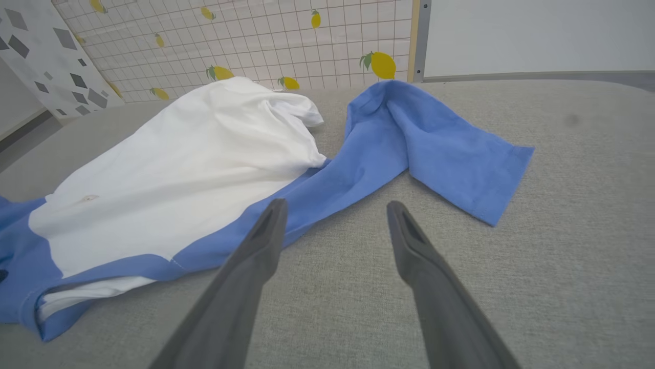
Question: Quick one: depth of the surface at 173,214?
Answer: 24 cm

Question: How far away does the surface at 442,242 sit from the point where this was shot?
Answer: 19 cm

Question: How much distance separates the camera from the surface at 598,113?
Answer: 28 cm

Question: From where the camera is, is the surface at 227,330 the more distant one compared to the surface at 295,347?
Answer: nope

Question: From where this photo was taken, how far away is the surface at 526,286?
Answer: 16 cm

